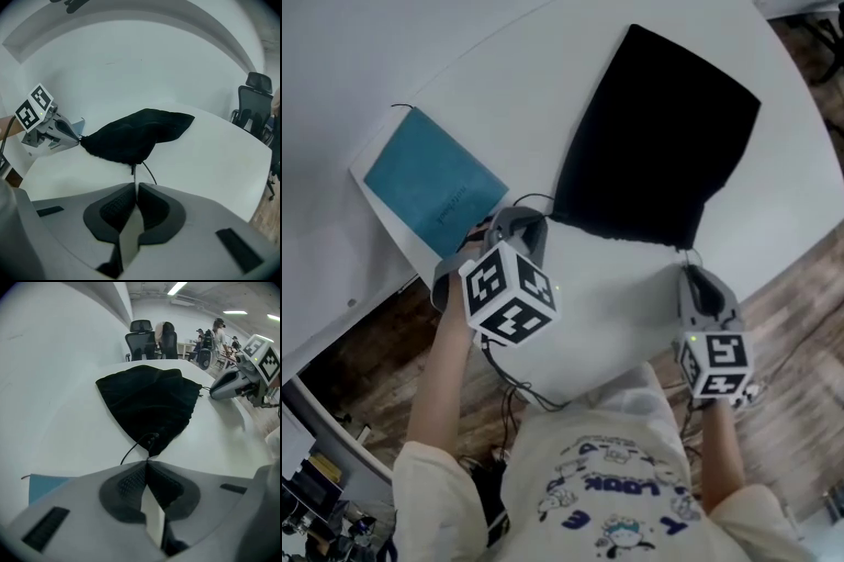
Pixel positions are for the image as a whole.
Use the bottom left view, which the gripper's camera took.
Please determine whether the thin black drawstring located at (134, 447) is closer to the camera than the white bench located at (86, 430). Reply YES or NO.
YES
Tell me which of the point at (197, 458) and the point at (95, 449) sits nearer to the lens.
the point at (197, 458)
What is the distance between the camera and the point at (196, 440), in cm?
approximately 12.5cm
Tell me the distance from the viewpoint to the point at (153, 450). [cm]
approximately 12.3cm
